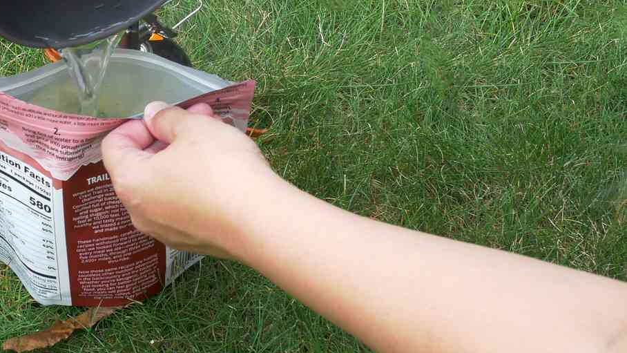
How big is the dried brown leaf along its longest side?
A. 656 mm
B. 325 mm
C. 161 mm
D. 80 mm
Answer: D.
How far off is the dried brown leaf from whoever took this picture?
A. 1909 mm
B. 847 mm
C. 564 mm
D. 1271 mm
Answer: B.
